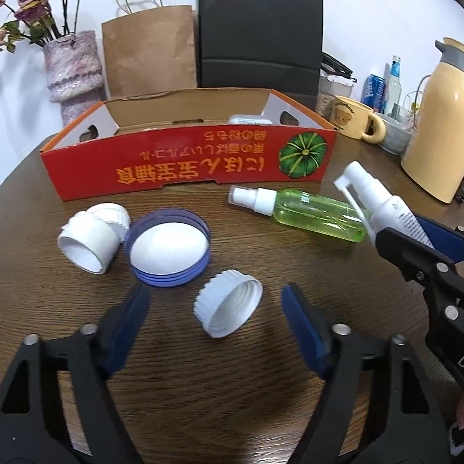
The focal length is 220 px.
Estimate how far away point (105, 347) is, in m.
0.061
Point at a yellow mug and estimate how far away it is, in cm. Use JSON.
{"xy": [352, 116], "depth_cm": 34.9}
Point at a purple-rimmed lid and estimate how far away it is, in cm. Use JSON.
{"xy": [167, 245], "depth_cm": 17.3}
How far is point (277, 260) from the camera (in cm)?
16.5
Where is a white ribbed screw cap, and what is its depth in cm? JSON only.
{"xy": [223, 295], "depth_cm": 10.0}
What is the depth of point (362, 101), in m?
0.487
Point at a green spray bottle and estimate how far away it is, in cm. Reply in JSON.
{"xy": [294, 208], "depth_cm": 17.3}
